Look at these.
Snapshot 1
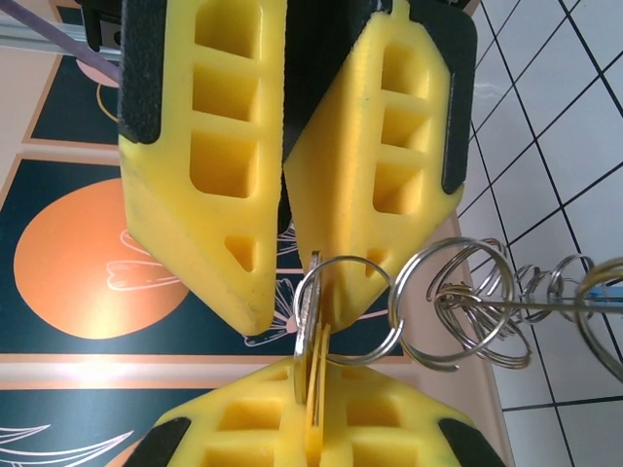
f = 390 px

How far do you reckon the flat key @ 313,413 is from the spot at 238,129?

About 4.7 cm

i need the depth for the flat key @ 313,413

About 6.0 cm

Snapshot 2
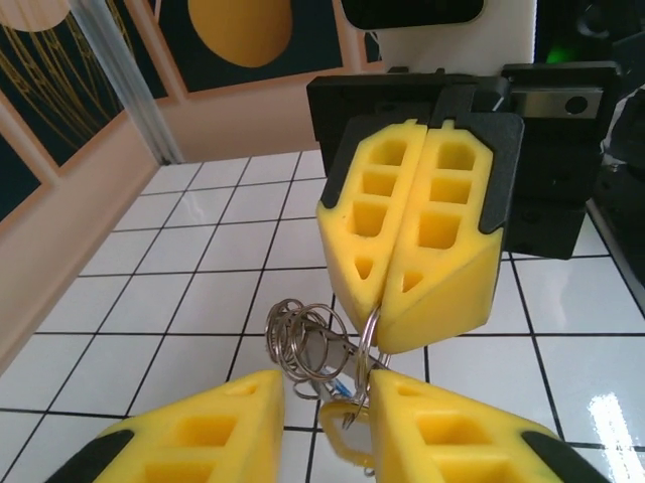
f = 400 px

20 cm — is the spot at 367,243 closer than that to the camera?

Yes

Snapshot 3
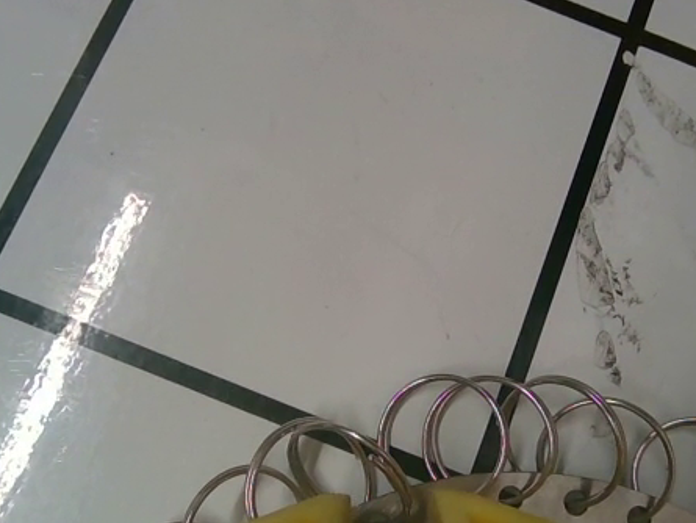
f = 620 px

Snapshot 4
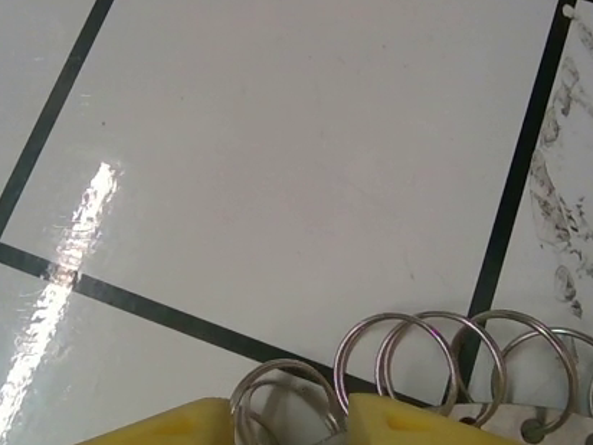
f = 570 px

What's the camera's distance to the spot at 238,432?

About 10.9 cm

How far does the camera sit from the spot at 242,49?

About 12.7 cm

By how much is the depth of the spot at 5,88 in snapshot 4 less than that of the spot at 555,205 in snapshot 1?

31.8 cm

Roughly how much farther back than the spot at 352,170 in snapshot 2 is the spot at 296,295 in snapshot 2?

About 35.6 cm

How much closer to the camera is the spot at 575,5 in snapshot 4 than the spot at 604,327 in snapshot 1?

24.4 cm

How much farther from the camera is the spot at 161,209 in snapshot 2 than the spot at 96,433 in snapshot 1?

21.3 cm

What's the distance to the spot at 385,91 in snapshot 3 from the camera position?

About 12.6 cm

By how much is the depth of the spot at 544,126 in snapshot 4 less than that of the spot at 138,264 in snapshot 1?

44.8 cm

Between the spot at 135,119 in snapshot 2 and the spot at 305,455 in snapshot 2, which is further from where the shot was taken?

The spot at 135,119 in snapshot 2

